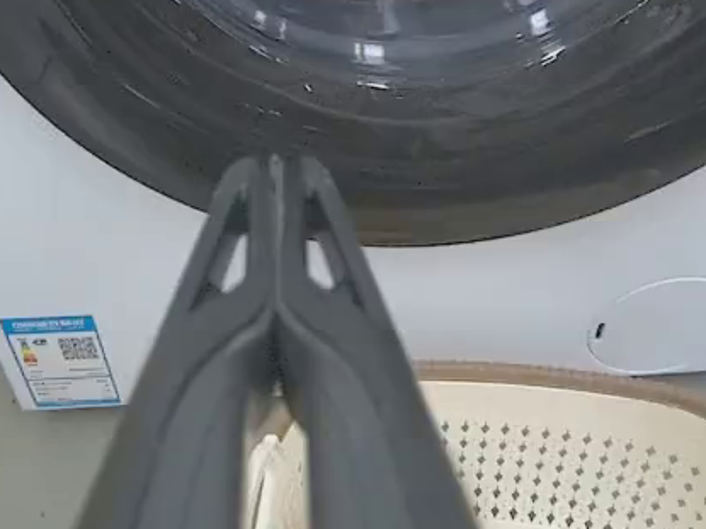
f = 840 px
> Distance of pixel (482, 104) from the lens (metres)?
0.453 m.
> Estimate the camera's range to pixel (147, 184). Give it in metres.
0.459 m.
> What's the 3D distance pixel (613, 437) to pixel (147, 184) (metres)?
0.330 m.
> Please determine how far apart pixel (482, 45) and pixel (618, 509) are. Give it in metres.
0.325 m.
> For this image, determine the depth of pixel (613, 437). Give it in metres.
0.555 m.
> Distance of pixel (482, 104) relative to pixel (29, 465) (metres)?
0.465 m.
